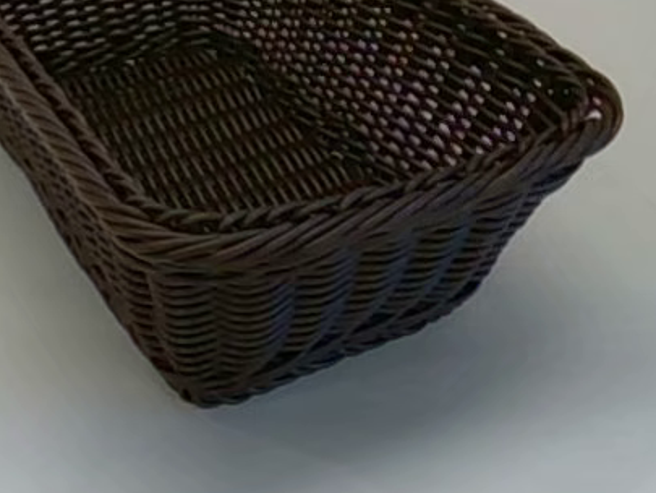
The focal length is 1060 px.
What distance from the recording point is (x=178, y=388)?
15.38 inches

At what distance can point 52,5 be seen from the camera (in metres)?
0.541

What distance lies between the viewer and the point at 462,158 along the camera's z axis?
1.536 feet

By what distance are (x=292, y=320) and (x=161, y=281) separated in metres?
0.054

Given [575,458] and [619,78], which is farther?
[619,78]

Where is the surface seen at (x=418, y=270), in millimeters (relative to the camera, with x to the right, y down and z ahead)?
(31, 9, 391)

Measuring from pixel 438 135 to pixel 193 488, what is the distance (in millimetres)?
198

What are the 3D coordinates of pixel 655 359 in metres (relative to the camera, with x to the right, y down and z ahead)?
(0.131, 0.046, 0.449)

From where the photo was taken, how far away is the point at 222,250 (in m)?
0.322

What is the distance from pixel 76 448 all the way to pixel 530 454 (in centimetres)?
16.8

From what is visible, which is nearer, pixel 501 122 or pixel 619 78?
pixel 501 122

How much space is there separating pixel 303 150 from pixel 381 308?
5.54 inches

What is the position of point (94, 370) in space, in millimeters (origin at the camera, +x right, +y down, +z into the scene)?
(-92, 49, 406)

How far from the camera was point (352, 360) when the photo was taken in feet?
1.404

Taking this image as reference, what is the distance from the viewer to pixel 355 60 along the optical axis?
20.46 inches

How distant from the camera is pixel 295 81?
21.77 inches

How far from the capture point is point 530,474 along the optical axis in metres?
0.391

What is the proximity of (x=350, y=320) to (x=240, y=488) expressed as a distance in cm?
7.3

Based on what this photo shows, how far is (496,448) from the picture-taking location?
0.401m

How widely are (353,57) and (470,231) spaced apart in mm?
166
